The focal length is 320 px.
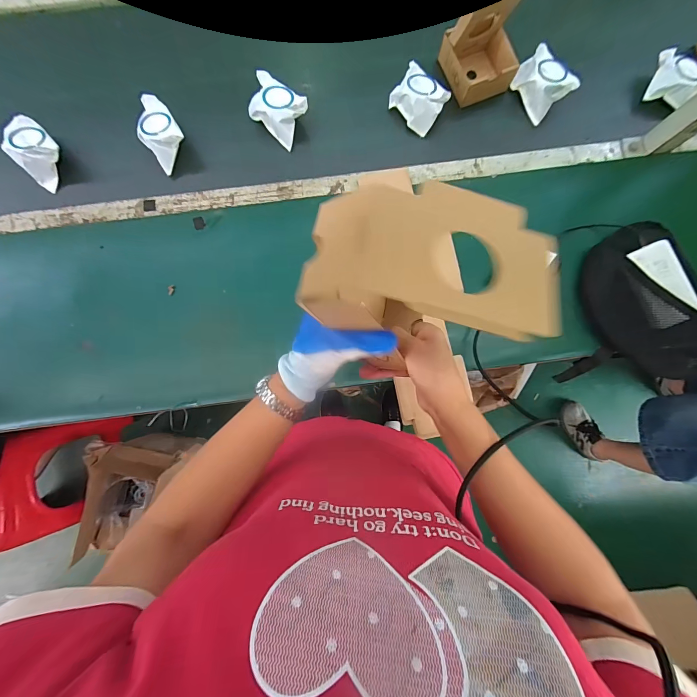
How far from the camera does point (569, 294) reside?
557mm

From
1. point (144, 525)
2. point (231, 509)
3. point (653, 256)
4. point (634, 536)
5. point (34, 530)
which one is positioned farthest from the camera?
point (634, 536)

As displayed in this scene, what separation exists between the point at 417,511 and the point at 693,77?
3.015ft

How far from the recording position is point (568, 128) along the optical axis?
2.041ft

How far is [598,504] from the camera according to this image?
1.227 meters

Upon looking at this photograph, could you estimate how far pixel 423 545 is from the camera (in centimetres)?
22.1

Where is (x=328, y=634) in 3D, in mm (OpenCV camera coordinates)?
(-10, 148, 164)

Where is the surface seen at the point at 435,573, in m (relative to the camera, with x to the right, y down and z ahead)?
(0.056, 0.144, 0.202)

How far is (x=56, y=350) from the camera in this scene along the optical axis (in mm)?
558

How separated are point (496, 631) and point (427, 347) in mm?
213

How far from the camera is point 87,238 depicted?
56.4 cm

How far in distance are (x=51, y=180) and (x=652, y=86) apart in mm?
1128

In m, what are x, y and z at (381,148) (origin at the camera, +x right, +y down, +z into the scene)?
(0.063, -0.375, 0.594)

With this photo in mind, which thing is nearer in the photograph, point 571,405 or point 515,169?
point 515,169

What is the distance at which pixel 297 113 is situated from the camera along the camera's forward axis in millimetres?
561

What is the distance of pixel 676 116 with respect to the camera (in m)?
0.545

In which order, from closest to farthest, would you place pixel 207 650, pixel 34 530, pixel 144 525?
pixel 207 650, pixel 144 525, pixel 34 530

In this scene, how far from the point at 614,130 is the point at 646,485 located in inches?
48.75

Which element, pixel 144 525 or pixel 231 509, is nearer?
pixel 144 525

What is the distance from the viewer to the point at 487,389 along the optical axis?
1.205 metres

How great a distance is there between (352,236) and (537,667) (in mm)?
271

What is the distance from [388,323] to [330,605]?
274 mm
